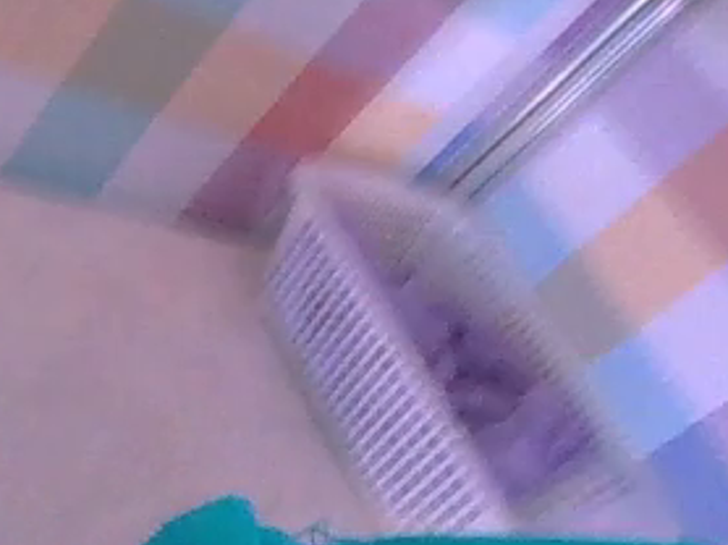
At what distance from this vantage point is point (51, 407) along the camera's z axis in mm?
582

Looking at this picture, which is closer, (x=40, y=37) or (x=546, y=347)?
(x=40, y=37)

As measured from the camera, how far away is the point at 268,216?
91.0 centimetres

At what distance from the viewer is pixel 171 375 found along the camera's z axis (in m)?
0.68

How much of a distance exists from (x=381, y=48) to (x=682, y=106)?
0.865ft

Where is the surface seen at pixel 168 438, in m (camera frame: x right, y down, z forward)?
(-0.124, 0.105, 0.640)

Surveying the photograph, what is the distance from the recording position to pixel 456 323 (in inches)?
36.46

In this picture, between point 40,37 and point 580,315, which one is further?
point 580,315

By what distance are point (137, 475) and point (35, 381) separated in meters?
0.08

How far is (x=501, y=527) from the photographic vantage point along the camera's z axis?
641mm

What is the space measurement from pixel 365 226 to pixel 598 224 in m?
0.20

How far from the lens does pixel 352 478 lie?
2.456 feet

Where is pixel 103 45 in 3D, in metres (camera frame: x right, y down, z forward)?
(-0.173, -0.150, 0.665)

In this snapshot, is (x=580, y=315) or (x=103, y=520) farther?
(x=580, y=315)

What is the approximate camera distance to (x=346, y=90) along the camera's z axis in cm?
82.4

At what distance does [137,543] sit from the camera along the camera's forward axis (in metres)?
0.56

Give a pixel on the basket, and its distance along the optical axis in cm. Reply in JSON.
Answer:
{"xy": [404, 362], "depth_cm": 69.4}

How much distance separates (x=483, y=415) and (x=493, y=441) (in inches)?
0.81
